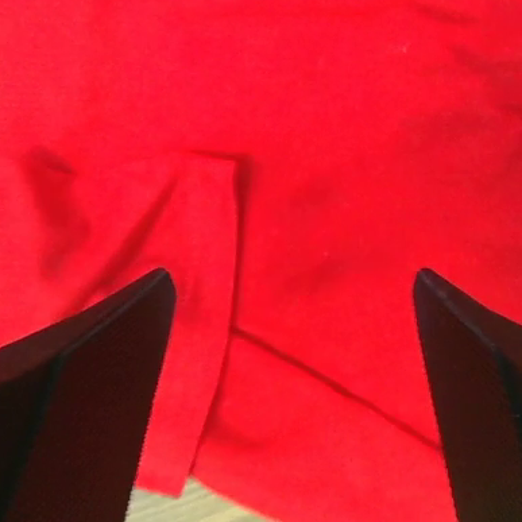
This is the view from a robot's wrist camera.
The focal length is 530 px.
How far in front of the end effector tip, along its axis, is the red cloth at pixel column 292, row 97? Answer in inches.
3.5 in
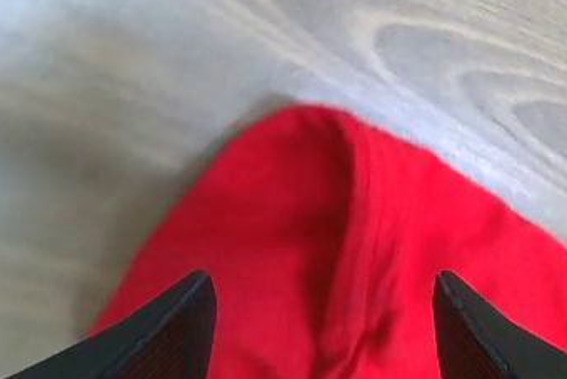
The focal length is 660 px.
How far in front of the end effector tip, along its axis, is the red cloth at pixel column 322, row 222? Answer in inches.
1.6 in
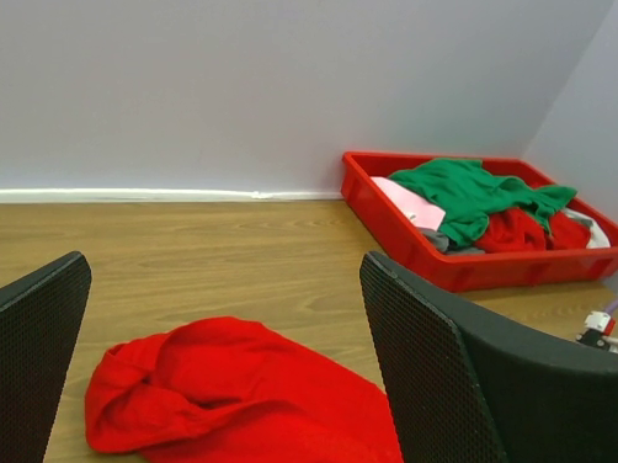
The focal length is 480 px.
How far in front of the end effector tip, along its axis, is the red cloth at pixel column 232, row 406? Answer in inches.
2.2 in
